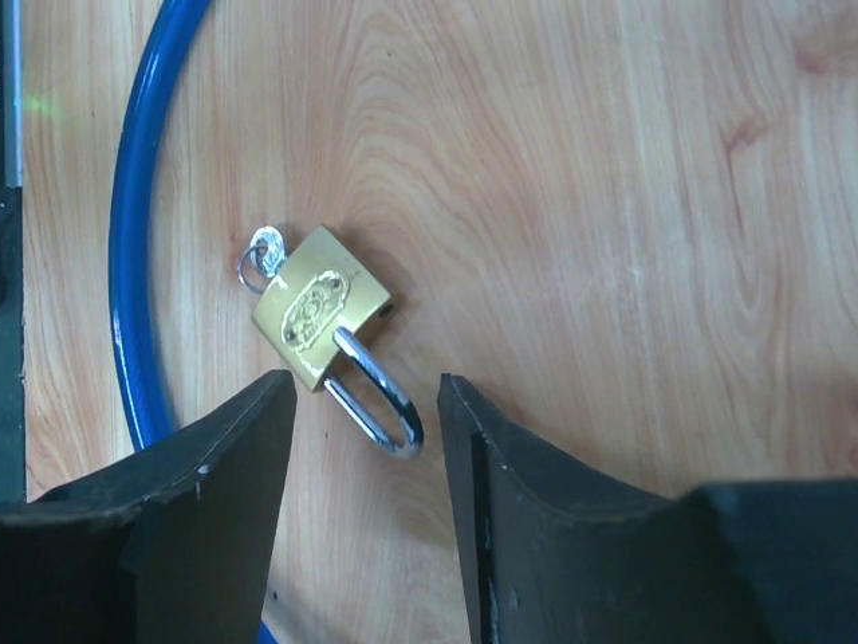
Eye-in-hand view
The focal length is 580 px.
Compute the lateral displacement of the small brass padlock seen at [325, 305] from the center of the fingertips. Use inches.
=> 0.5in left
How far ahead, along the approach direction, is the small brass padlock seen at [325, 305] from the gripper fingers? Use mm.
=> 21mm
